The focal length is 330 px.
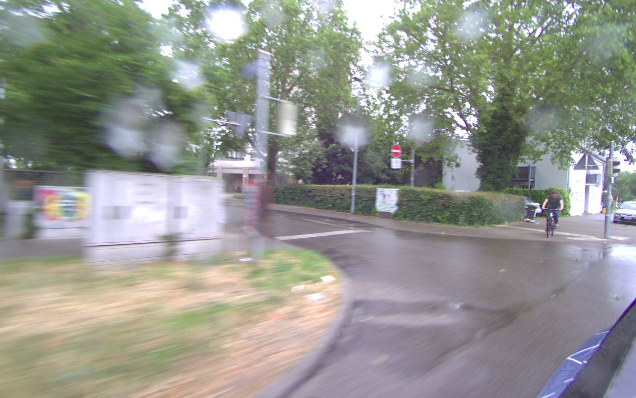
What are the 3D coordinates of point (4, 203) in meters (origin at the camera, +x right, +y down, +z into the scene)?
(-6.14, 0.16, 6.54)

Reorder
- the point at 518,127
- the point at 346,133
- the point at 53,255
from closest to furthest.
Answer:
the point at 53,255 → the point at 518,127 → the point at 346,133

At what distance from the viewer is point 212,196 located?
5996 millimetres

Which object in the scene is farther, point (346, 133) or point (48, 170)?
point (346, 133)

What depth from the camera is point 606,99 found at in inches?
646

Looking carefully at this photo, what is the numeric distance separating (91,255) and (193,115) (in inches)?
159

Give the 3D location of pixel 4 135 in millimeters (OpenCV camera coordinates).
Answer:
(-6267, -1155, 6657)

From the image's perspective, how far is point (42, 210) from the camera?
650 centimetres

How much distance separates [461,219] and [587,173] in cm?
2377

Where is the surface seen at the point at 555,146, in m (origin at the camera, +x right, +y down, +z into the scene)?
(16.51, -3.22, 22.45)

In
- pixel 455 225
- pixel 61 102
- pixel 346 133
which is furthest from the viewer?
pixel 346 133

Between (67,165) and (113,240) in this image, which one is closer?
(113,240)

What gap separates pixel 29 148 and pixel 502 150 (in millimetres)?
20323

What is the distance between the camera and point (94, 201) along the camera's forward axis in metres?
4.78

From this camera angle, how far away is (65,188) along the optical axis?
6729mm

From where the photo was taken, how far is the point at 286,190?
23.8 metres

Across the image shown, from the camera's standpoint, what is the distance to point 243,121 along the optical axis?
32.2ft

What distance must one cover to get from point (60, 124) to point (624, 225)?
26.1 meters

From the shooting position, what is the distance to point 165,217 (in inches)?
216

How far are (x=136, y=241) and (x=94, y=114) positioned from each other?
345 cm

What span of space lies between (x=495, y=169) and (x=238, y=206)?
51.2ft

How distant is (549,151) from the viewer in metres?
22.9

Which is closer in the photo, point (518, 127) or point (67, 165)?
point (67, 165)
